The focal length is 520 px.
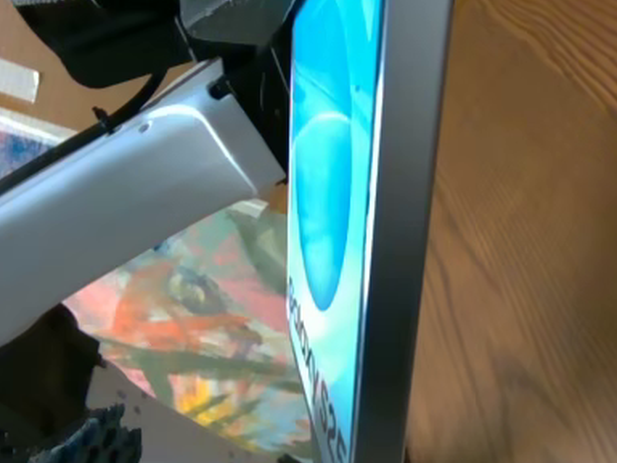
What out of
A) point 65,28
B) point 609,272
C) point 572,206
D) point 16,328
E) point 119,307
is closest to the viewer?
point 65,28

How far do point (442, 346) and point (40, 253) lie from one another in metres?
0.404

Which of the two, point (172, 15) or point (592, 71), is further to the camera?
point (592, 71)

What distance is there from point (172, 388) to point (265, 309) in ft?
1.072

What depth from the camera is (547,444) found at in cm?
38.7

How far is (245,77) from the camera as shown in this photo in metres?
0.221

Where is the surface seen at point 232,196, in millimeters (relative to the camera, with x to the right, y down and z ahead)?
(-34, -16, 246)

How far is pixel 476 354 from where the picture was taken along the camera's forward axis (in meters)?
0.490

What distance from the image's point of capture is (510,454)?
41.7 cm

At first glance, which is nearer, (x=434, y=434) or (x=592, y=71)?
(x=592, y=71)

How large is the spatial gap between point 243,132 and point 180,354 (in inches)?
40.43

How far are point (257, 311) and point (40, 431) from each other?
825mm

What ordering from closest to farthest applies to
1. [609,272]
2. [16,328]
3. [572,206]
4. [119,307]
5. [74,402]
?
1. [16,328]
2. [74,402]
3. [609,272]
4. [572,206]
5. [119,307]

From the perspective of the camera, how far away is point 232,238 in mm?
989

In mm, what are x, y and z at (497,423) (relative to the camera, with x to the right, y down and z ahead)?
(167, 170, 440)

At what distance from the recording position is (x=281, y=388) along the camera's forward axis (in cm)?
130.0

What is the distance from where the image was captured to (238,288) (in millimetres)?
1071

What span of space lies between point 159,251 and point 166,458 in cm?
64.8

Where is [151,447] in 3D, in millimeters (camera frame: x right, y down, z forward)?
(-107, 149, 369)

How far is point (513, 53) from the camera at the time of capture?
583 millimetres

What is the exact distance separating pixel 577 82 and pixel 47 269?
0.466m

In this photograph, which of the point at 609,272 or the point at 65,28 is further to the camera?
the point at 609,272

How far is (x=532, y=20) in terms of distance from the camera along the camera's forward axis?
0.571 meters
